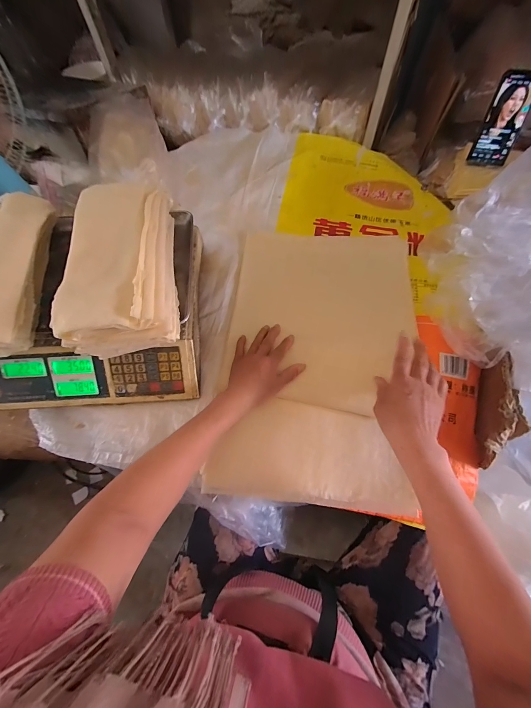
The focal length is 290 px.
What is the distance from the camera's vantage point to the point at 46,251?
0.455m

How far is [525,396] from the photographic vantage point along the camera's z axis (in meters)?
0.485

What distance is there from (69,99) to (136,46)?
533 mm

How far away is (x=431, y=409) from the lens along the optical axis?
34.6 centimetres

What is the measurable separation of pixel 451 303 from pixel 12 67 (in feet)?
5.339

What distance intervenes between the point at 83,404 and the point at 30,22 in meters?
1.450

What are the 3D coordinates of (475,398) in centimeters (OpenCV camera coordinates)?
(34.5, 7.3, 47.1)

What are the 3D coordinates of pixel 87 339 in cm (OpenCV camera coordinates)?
(-21.3, -1.7, 34.1)

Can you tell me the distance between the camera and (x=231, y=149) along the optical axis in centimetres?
74.8

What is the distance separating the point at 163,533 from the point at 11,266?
77.3cm

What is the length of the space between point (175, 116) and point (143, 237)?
2.203 feet

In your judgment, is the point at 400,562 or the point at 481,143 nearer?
the point at 400,562

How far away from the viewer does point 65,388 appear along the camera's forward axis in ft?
1.462

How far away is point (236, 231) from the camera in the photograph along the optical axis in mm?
617

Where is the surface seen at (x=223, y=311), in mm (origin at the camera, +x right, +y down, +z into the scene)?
(-80, -80, 545)

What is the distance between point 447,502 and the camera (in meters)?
0.294

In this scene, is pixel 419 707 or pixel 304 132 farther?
pixel 304 132

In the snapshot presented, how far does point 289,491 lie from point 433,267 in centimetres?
45.5

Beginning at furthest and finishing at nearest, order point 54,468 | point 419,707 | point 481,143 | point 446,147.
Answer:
point 54,468 > point 446,147 > point 481,143 > point 419,707

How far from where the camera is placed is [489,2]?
0.724 meters

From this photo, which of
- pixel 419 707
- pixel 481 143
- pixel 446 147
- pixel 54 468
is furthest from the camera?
pixel 54 468

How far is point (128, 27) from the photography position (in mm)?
994

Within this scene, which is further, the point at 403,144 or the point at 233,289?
the point at 403,144
